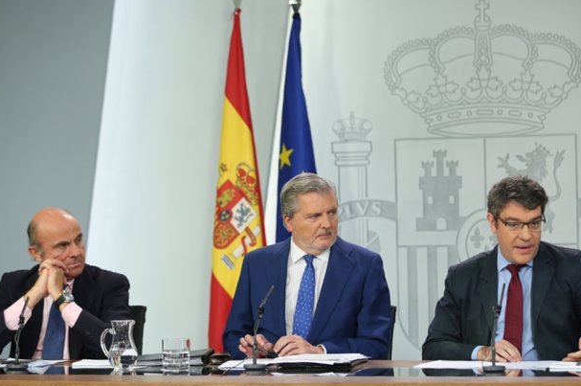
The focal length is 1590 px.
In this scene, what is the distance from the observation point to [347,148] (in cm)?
924

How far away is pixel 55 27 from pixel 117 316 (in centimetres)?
306

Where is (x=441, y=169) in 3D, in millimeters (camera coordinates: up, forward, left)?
(136, 9041, -861)

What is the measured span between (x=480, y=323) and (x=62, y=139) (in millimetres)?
3713

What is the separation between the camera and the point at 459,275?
20.3ft

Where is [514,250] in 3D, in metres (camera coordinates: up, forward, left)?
(-0.21, 5.94, -0.84)

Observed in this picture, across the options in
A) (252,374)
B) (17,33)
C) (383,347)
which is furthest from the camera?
(17,33)

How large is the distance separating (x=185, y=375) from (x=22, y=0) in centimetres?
455

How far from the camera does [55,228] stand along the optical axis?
6.47 m

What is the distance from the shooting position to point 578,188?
8.83 m

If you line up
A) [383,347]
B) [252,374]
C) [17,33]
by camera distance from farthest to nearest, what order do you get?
[17,33] → [383,347] → [252,374]

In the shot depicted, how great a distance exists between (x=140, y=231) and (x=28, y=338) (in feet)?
10.1

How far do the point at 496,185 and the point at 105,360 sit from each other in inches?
63.6

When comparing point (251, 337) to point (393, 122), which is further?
point (393, 122)

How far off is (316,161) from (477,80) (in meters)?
1.06

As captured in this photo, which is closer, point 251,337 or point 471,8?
point 251,337

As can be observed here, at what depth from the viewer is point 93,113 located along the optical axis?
9103 mm

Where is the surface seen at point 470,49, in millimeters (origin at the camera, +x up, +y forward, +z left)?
(820, 9074, -1028)

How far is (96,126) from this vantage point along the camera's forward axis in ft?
29.8

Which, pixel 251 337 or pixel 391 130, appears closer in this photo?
pixel 251 337

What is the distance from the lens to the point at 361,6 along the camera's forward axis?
9.34 meters

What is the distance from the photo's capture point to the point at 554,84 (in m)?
8.93

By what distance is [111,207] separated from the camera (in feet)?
30.9
